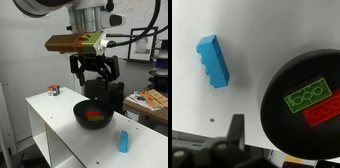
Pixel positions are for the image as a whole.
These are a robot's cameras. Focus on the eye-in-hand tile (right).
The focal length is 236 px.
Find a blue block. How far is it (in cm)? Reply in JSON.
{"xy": [214, 62], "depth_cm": 30.6}
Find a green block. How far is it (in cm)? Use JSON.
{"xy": [308, 95], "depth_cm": 34.6}
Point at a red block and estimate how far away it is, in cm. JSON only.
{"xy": [327, 109], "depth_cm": 36.1}
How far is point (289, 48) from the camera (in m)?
0.327
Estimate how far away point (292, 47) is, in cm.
32.7
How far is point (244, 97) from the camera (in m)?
0.368
